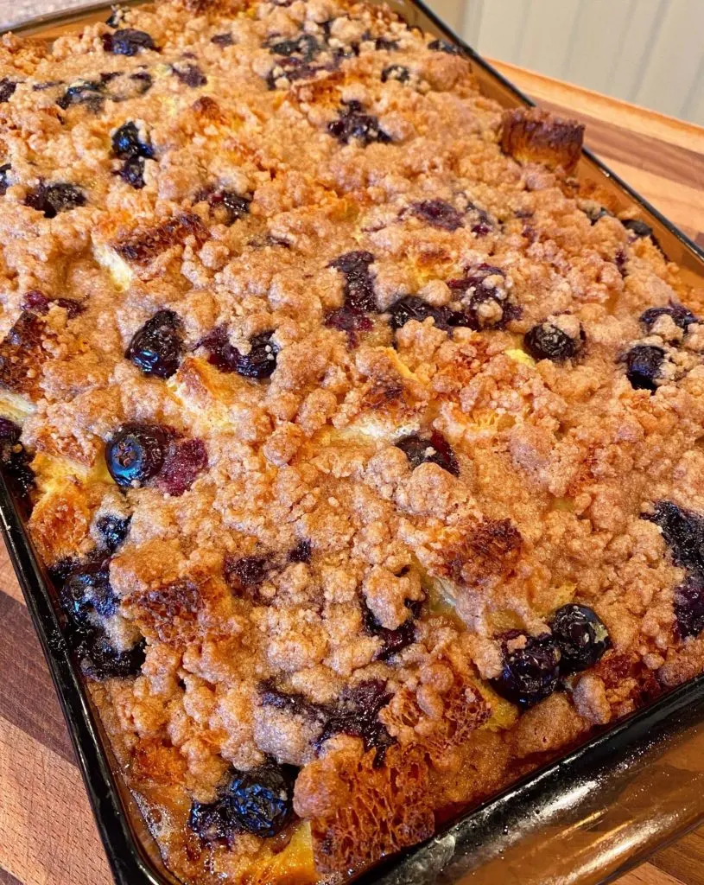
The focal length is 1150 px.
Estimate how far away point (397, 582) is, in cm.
27.9
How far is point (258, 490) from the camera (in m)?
0.290
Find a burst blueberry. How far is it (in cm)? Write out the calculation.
Position in the image: (529, 671)
Opposite edges: (510, 700), (552, 636)
Apparent span = sqrt((552 - 510)^2 + (700 - 636)^2) = 77 px
Real span: about 1.8 cm
Distance = focal length * real span / apparent span = 1150 * 1.8 / 77 = 26.9 cm
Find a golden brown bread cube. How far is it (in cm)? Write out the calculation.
Position in the image: (542, 138)
Opposite edges: (502, 125), (581, 149)
Apparent span = sqrt((581 - 502)^2 + (149 - 125)^2) = 83 px
Real span: about 2.8 cm
Distance = focal length * real span / apparent span = 1150 * 2.8 / 83 = 38.8 cm
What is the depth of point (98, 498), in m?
0.301
